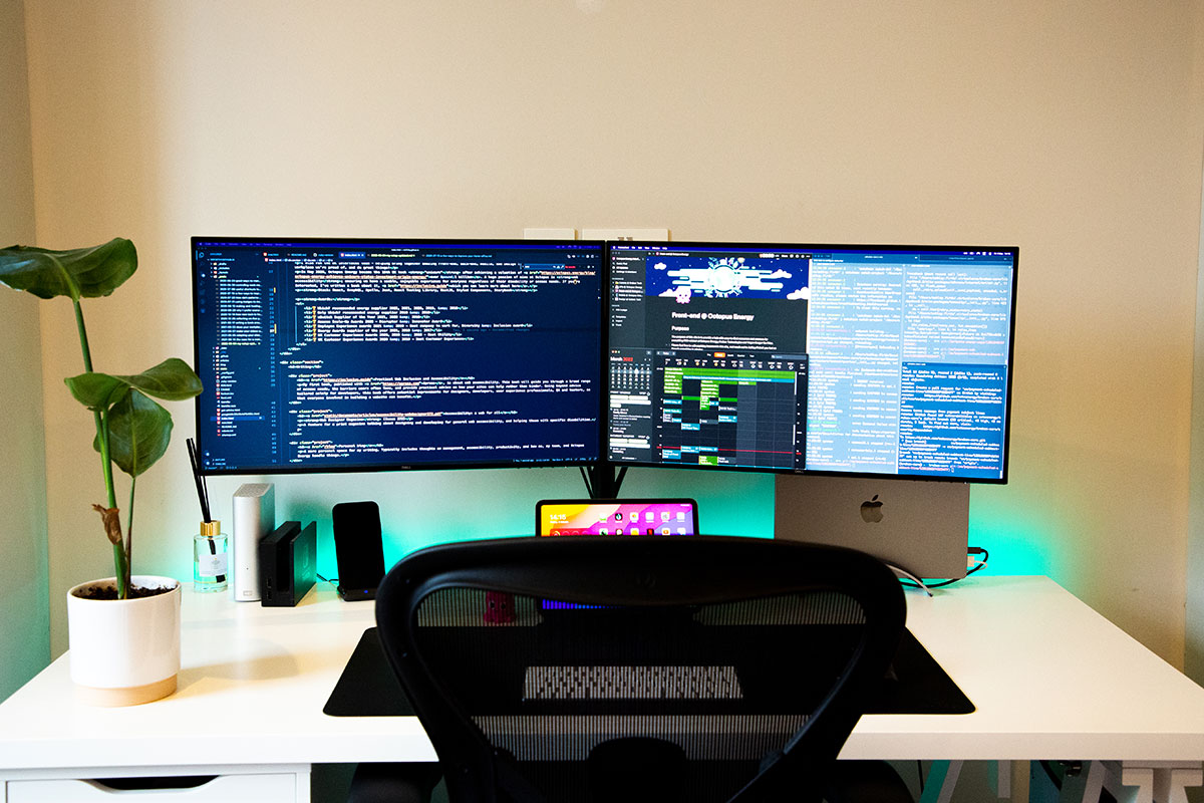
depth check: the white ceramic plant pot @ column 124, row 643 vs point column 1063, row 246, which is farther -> point column 1063, row 246
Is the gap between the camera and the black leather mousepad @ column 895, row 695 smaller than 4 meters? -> yes
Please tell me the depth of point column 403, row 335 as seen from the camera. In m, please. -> 1.90 meters
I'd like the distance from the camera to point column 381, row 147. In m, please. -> 2.09 meters
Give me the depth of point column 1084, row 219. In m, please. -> 2.13 meters
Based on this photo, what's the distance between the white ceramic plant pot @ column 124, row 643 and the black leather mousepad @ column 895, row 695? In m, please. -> 0.98 meters
